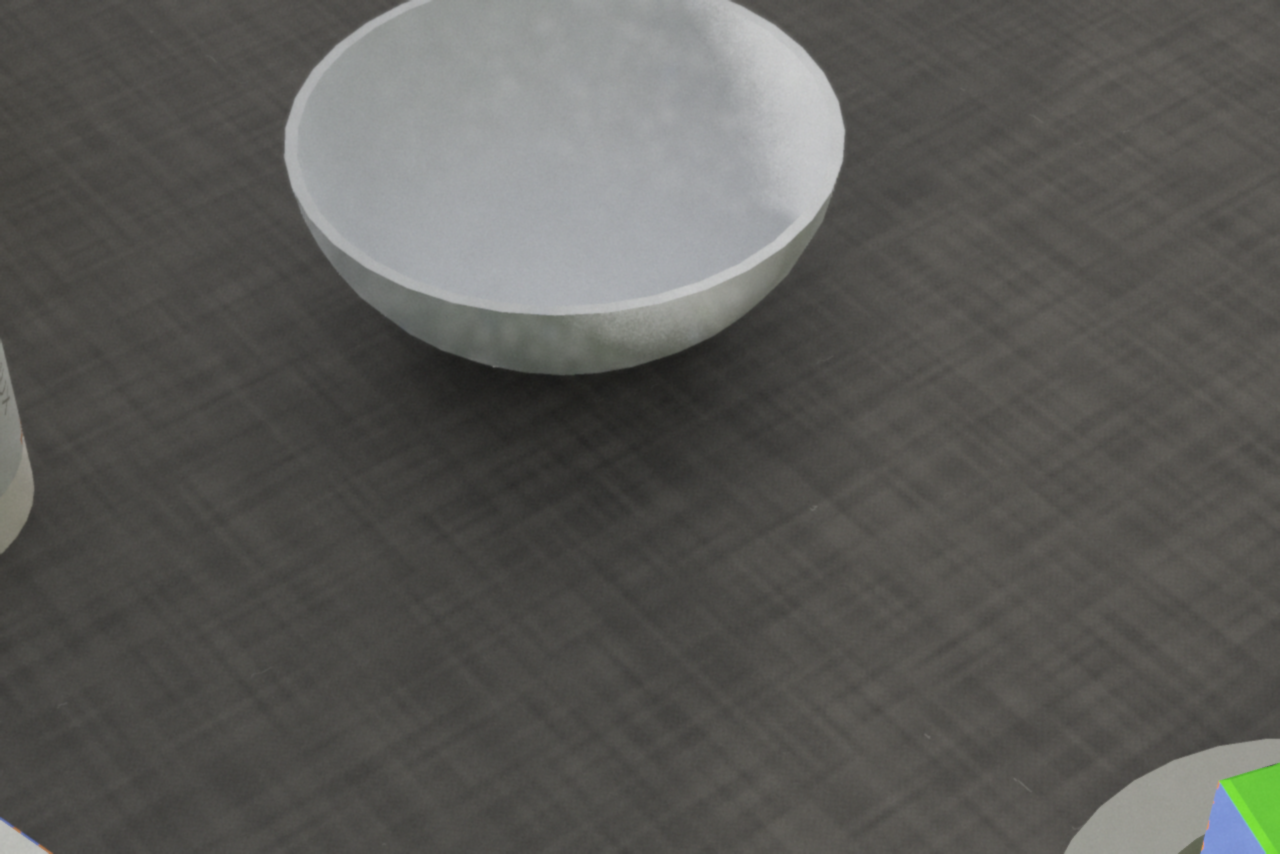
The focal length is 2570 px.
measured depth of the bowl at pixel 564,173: 680 mm.
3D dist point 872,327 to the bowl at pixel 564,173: 96 mm.
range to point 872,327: 644 mm.
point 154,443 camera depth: 614 mm.
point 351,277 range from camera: 599 mm.
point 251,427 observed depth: 618 mm.
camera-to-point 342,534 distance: 593 mm.
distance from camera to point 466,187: 673 mm.
